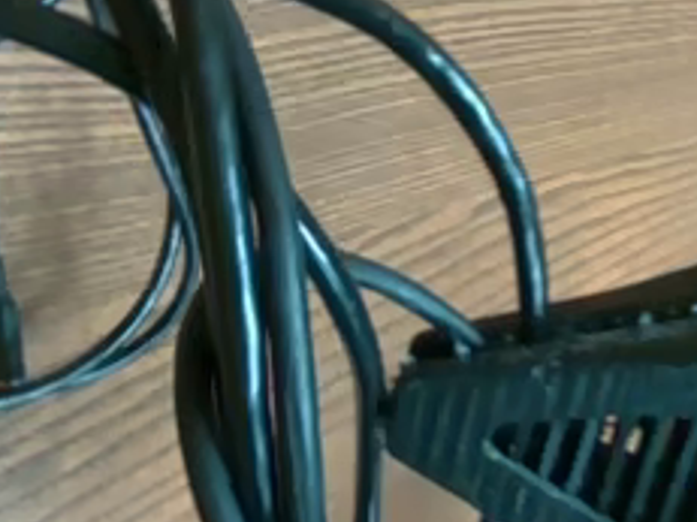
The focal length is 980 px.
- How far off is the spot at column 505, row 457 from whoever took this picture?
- The camera is 14.3 cm from the spot at column 505, row 457.
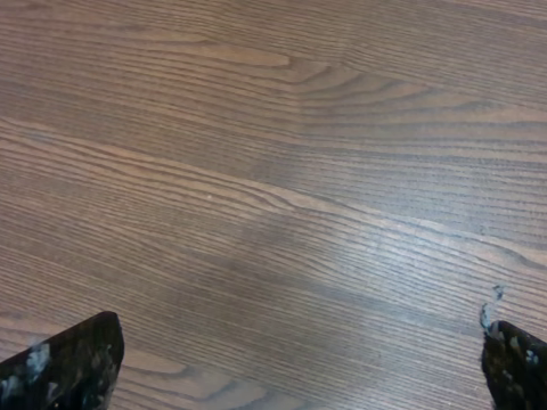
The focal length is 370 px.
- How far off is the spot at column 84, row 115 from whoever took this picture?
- The camera is 36.5 cm from the spot at column 84, row 115.
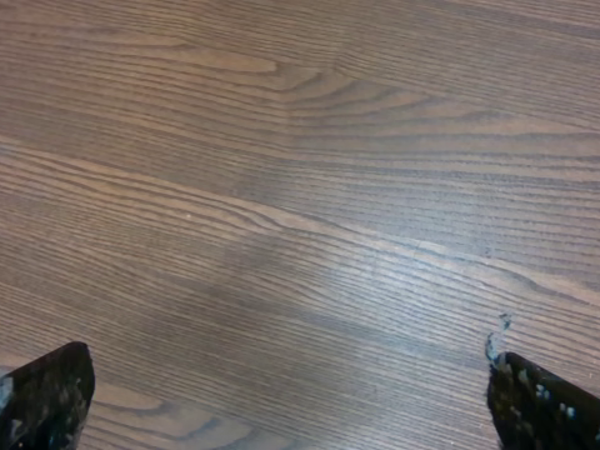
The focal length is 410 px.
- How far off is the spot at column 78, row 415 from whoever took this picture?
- The camera is 8.9 cm from the spot at column 78, row 415.
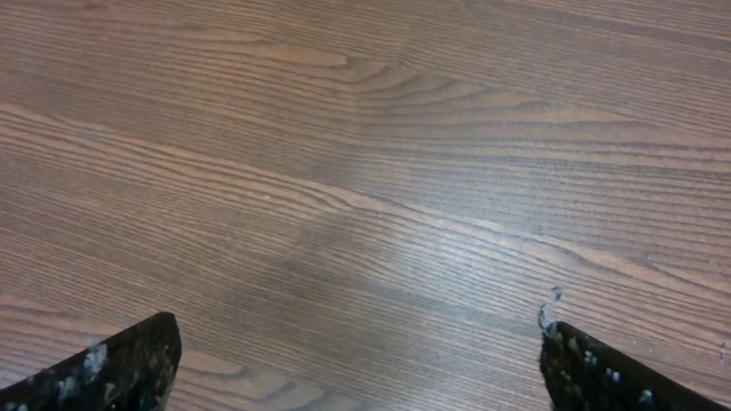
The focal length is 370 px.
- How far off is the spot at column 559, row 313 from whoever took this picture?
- The camera is 29.6 cm from the spot at column 559, row 313.
